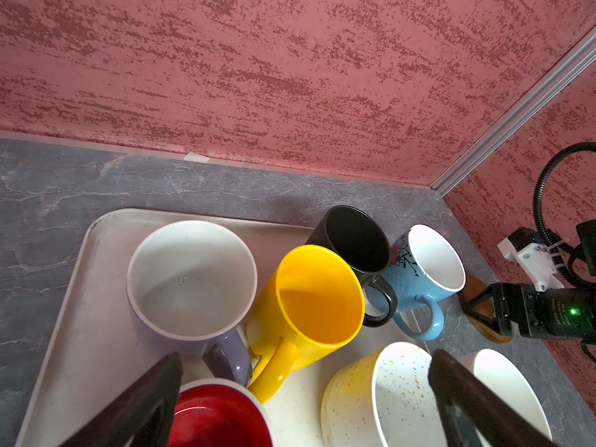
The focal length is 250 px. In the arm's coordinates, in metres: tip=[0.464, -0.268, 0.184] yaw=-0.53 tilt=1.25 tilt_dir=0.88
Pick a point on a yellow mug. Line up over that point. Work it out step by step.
Yellow mug: pixel (318, 294)
Where the gripper would land: (235, 412)
Gap right in the image ≈ 0.069 m
Gap up in the image ≈ 0.095 m
Image right, in the arm's axes = (cos(yaw), sin(yaw)) = (cos(-0.53), sin(-0.53)) = (0.863, -0.506)
Image up, in the arm's axes = (-sin(yaw), cos(yaw)) = (0.506, 0.863)
Move = gap right · image right + gap up · image up = 0.069 · (0.863, -0.506) + 0.095 · (0.506, 0.863) = (0.108, 0.047) m
Goal = tip + move = (0.464, -0.268) + (0.108, 0.047) = (0.572, -0.221) m
Distance to move = √(0.108² + 0.047²) = 0.118 m
Lined up before the move (within 0.02 m)? 0.118 ≥ 0.02, so no
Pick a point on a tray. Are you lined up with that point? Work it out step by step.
Tray: pixel (78, 309)
Where the gripper would land: (235, 412)
Gap right in the image ≈ -0.128 m
Gap up in the image ≈ 0.066 m
Image right, in the arm's axes = (cos(yaw), sin(yaw)) = (cos(-0.53), sin(-0.53)) = (0.863, -0.506)
Image up, in the arm's axes = (-sin(yaw), cos(yaw)) = (0.506, 0.863)
Move = gap right · image right + gap up · image up = -0.128 · (0.863, -0.506) + 0.066 · (0.506, 0.863) = (-0.077, 0.122) m
Goal = tip + move = (0.464, -0.268) + (-0.077, 0.122) = (0.387, -0.146) m
Distance to move = √((-0.077)² + 0.122²) = 0.144 m
Lined up (within 0.02 m)? 0.144 ≥ 0.02, so no
